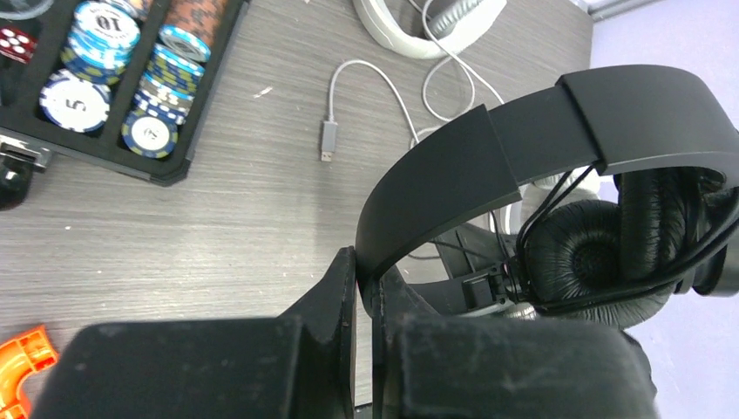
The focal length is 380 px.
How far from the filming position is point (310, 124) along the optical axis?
44.1cm

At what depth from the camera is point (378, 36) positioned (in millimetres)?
462

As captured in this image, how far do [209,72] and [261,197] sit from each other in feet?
0.447

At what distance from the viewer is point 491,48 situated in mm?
608

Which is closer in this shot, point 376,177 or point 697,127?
point 697,127

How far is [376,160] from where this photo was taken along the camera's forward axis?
1.622 feet

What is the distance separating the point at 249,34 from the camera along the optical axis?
39.7 centimetres

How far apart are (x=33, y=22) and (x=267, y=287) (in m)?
0.296

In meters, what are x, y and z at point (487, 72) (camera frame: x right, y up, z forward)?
(0.191, 0.226, 0.606)

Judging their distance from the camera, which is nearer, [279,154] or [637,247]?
[637,247]

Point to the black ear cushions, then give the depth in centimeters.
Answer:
(601, 262), 17.8 centimeters

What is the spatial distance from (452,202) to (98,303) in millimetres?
374

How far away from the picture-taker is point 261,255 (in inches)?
16.36

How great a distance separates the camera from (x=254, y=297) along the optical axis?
41.4cm

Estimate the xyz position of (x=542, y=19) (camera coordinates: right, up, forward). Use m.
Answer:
(0.317, 0.352, 0.684)

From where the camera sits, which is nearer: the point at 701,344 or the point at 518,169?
the point at 518,169

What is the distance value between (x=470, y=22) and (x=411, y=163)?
0.448 m

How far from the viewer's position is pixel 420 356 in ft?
0.106
